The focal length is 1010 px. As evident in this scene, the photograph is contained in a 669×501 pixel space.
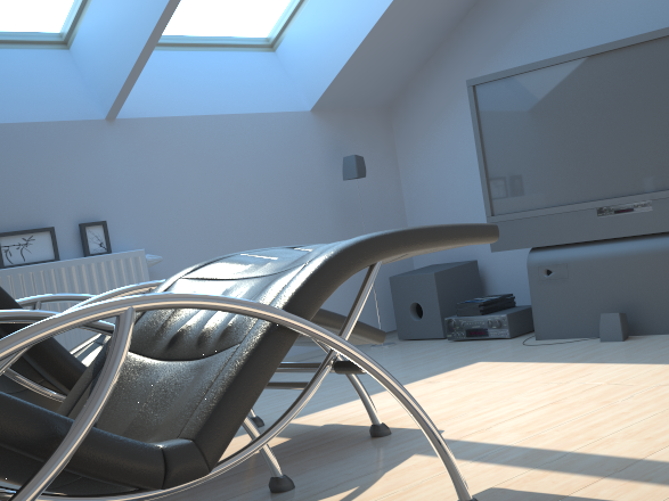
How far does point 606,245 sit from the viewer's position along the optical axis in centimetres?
501

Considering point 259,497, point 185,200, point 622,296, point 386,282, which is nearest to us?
point 259,497

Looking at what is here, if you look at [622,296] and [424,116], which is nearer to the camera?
[622,296]

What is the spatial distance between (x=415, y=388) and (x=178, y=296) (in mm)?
2606

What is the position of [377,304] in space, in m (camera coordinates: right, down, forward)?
(0.28, 0.35, 6.55)

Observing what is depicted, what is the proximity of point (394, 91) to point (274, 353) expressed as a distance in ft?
15.4

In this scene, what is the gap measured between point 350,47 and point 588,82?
1.57 meters

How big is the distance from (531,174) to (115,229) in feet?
7.24

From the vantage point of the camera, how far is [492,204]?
5492mm

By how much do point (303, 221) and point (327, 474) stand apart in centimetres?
325

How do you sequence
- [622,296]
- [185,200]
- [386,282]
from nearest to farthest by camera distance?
[622,296], [185,200], [386,282]

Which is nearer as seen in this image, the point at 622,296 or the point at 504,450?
the point at 504,450

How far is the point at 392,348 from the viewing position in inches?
235

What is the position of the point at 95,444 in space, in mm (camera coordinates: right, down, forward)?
(-432, 353, 1860)

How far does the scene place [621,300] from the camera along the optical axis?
4.94m

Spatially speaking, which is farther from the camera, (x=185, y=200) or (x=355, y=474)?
(x=185, y=200)

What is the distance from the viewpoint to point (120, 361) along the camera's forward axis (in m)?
1.85

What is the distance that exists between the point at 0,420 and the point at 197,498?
54.7 inches

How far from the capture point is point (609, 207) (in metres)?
4.98

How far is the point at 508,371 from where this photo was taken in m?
4.46

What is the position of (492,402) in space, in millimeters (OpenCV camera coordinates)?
(603, 580, 3800)

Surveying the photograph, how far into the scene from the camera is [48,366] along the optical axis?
2856mm

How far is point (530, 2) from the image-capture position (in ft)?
19.0
